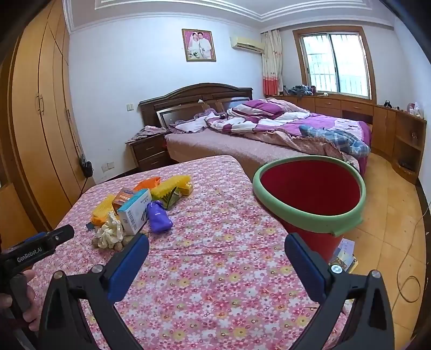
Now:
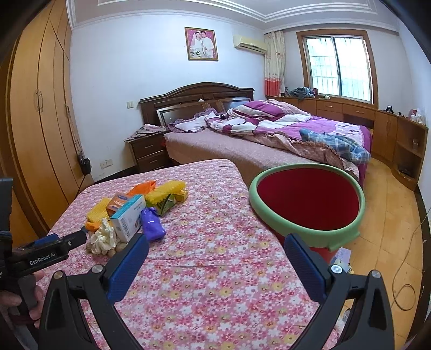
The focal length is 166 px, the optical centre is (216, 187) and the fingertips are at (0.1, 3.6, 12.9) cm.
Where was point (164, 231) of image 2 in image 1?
[171, 223]
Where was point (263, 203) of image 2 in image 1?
[267, 192]
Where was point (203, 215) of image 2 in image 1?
[209, 207]
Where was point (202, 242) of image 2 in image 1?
[209, 231]
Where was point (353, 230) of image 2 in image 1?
[356, 216]
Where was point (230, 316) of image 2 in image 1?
[241, 301]
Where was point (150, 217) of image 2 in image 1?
[156, 210]
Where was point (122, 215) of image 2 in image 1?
[128, 208]
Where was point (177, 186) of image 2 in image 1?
[182, 180]
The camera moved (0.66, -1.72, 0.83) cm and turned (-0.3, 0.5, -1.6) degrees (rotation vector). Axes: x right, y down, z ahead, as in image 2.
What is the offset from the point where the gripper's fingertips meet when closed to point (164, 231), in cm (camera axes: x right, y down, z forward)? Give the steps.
Same point in image 1: (171, 223)
Lens distortion: too large to triangulate
Estimated depth ≈ 24.8 cm
Right of the camera ≈ -8.2 cm
Down from the camera ≈ 7.1 cm
Offset = (right, down, depth) - fingertips = (-8.2, 7.1, 24.8) - (0.1, 3.6, 12.9) = (-8.3, 3.5, 11.9) cm
If I closed now, would that point be between the fingertips? no
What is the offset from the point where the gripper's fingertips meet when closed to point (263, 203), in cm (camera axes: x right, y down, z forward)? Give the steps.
Same point in image 1: (267, 192)
Lens distortion: too large to triangulate
Estimated depth ≈ 26.5 cm
Right of the camera ≈ 7.8 cm
Down from the camera ≈ 2.7 cm
Offset = (right, down, depth) - fingertips = (7.8, 2.7, 26.5) - (0.1, 3.6, 12.9) = (7.7, -0.9, 13.6) cm
If I closed now, would that point be between the fingertips? no
